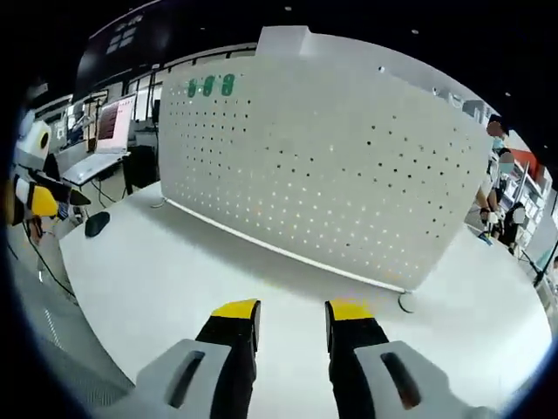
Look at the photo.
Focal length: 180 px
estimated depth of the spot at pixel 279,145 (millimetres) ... 285
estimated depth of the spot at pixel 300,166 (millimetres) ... 289
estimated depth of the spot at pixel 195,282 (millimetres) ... 273
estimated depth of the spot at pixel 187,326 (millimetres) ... 201
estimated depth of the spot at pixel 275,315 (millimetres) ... 256
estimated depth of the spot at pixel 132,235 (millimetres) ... 315
